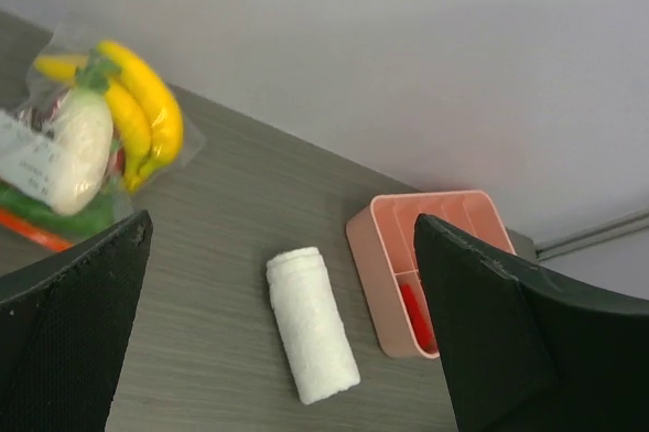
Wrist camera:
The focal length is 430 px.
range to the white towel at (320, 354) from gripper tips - 16.8 in
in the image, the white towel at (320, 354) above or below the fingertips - below
